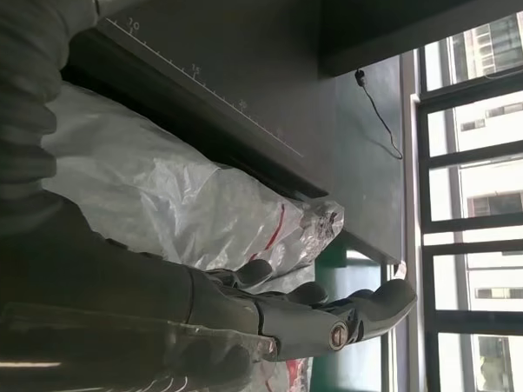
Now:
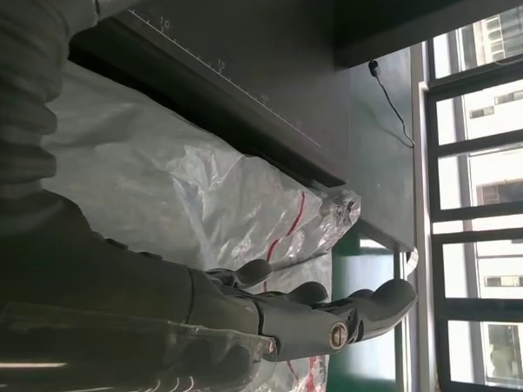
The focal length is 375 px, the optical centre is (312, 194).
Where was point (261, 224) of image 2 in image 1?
[237, 238]
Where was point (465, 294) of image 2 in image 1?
[455, 306]
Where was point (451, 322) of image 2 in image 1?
[441, 335]
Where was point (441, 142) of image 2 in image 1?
[432, 153]
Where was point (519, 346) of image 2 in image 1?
[510, 358]
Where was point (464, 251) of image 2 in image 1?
[455, 263]
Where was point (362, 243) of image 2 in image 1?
[348, 254]
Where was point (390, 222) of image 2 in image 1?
[377, 233]
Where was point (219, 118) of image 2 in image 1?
[193, 126]
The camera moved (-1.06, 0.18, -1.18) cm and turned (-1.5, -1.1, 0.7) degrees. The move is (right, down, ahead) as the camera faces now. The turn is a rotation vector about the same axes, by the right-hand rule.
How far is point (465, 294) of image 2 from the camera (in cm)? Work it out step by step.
In image 1: (455, 306)
Lens distortion: small
Without the rotation = (455, 306) rotated by (1.5, 1.1, -0.7) degrees = (464, 294)
Disparity in x = 464 - 465 = -1 px, too small to triangulate
Estimated depth ≈ 242.3 cm
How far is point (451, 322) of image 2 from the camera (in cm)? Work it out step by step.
In image 1: (441, 335)
Lens distortion: small
Without the rotation = (441, 335) rotated by (1.5, 1.1, -0.7) degrees = (450, 323)
Disparity in x = 450 - 451 = -1 px, too small to triangulate
Estimated depth ≈ 235.6 cm
